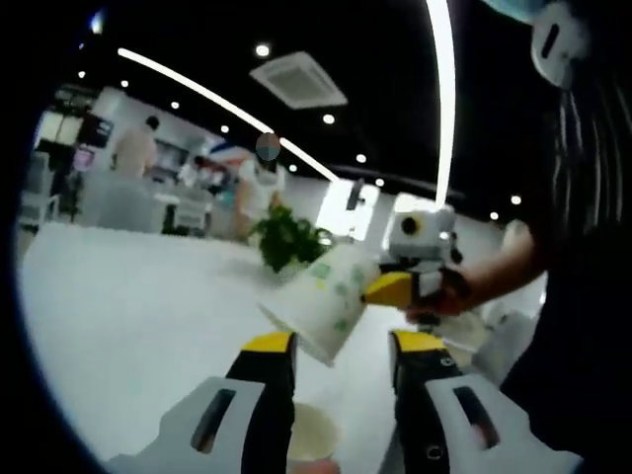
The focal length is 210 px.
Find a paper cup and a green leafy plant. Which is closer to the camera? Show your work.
Paper cup: pixel (319, 305), depth ≈ 13.0 cm
Green leafy plant: pixel (290, 239), depth ≈ 74.2 cm
Depths: 13.0 < 74.2
Answer: paper cup
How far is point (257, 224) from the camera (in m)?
0.835
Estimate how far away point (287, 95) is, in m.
2.162
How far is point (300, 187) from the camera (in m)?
6.570
